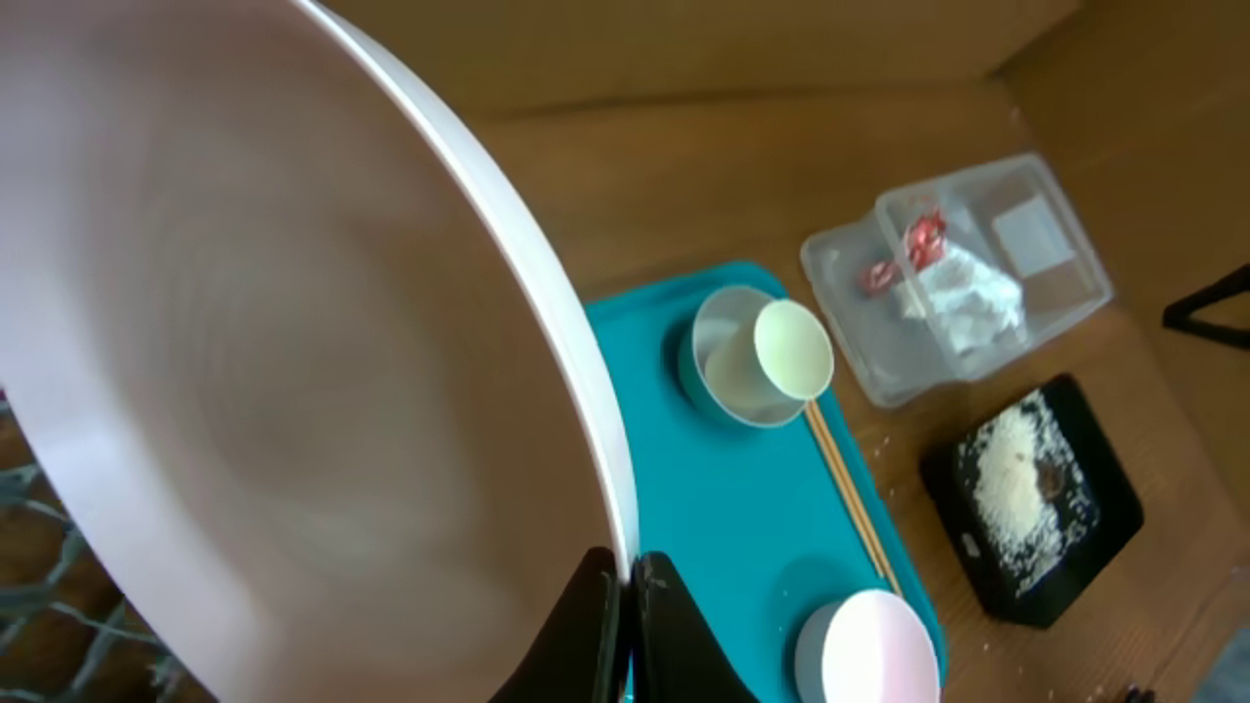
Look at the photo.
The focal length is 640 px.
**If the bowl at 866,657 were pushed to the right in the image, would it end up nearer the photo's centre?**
no

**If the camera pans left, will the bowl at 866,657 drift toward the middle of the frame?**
no

